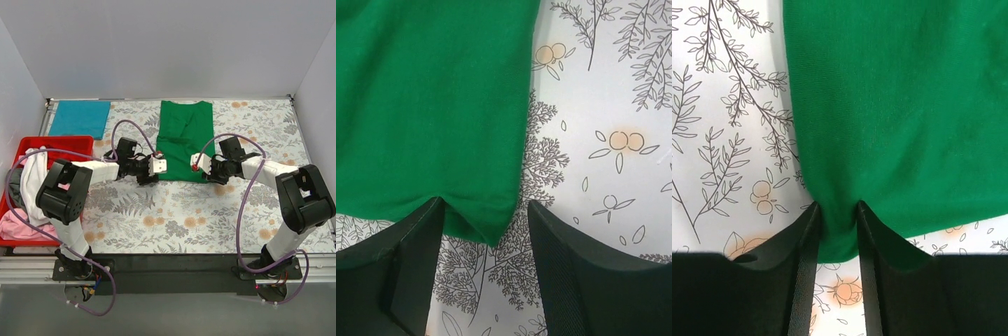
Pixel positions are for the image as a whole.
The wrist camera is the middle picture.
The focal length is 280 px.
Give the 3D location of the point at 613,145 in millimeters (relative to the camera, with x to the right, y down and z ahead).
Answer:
(56, -12, 147)

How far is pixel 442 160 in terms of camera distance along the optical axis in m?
0.157

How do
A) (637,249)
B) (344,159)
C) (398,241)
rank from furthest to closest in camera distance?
(344,159) → (637,249) → (398,241)

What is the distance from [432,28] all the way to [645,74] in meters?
0.115

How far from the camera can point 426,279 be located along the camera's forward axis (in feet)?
0.358

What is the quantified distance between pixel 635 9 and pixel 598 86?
0.043m

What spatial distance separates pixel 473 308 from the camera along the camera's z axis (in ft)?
0.520

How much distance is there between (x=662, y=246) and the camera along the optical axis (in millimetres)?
140

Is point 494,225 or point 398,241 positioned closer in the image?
point 398,241

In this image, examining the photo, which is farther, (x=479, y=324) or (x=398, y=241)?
(x=479, y=324)

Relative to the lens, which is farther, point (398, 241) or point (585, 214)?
point (585, 214)

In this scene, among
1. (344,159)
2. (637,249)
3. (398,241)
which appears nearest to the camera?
(398,241)

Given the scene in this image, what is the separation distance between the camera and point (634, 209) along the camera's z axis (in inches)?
5.66

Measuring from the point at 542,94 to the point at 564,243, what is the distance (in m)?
0.094

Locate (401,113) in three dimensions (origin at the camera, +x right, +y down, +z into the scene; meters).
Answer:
(-0.059, -0.031, 0.159)

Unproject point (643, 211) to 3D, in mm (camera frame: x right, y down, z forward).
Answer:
(69, 22, 143)

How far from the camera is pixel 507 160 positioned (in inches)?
5.96

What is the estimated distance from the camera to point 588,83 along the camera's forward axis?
151 millimetres

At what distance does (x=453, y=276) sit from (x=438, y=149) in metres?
0.074

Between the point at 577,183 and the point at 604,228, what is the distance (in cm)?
2.6

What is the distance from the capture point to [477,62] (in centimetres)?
15.1

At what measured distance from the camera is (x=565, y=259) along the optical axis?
77 millimetres

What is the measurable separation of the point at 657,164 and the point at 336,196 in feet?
0.603
